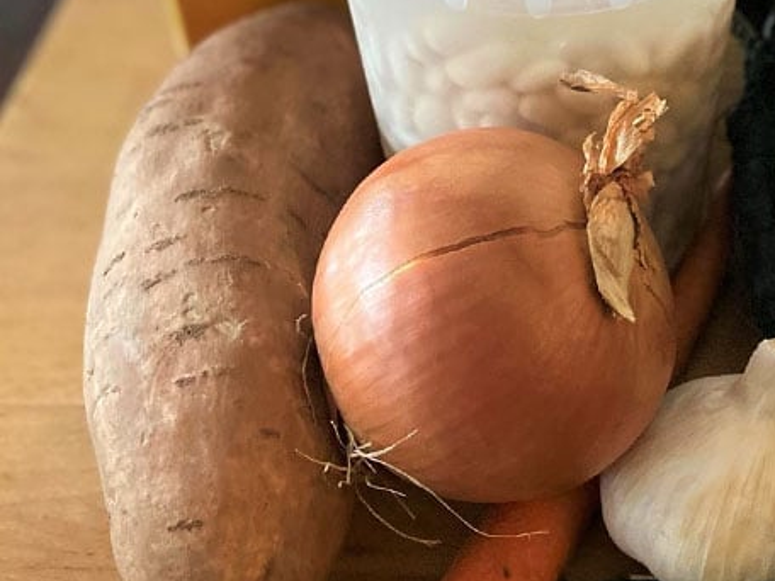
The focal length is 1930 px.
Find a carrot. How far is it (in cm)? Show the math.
Location: (702, 270)
Endpoints: (675, 377), (728, 174)
Size in pixels = √((728 - 675)² + (377 - 174)²) = 210 px
Real size ≈ 5.4 cm
Distance from the camera = focal length × real size / size in pixels = 1930 × 5.4 / 210 = 49.6 cm
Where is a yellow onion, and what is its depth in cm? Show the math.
Location: (486, 321)
Endpoints: (395, 155), (578, 481)
Size in pixels = √((578 - 395)² + (481 - 155)²) = 374 px
Real size ≈ 7.9 cm
Distance from the camera = focal length × real size / size in pixels = 1930 × 7.9 / 374 = 40.8 cm
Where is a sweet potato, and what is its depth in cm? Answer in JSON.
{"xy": [223, 335], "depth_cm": 42.5}
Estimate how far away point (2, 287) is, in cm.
52.0
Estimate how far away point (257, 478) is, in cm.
40.9
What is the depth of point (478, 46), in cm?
44.5
